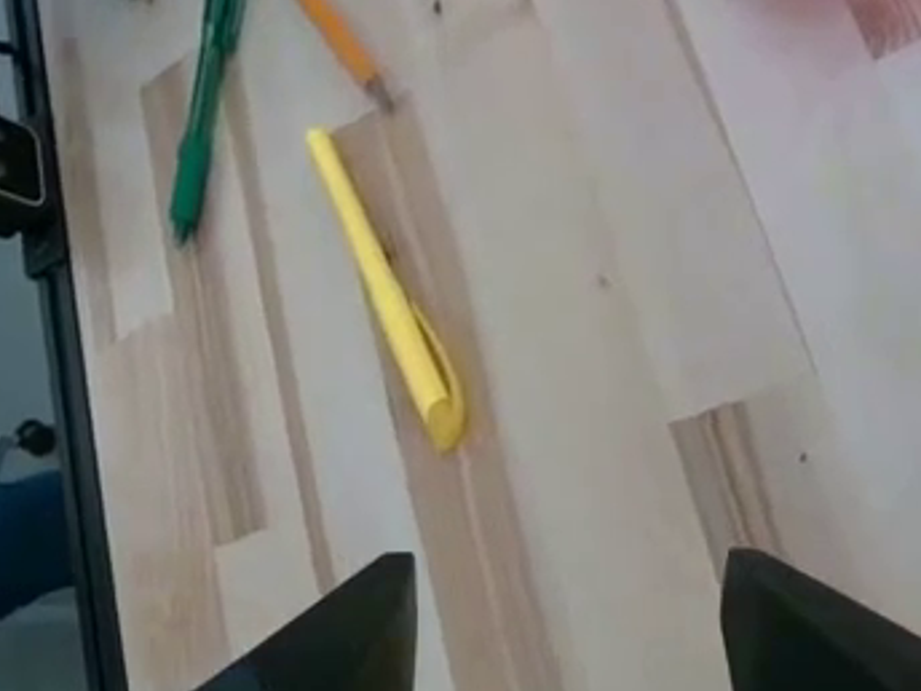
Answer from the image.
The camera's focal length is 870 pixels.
Robot, how far are your fingertips from the yellow pen @ (386, 290)? Roughly is fine. 21 cm
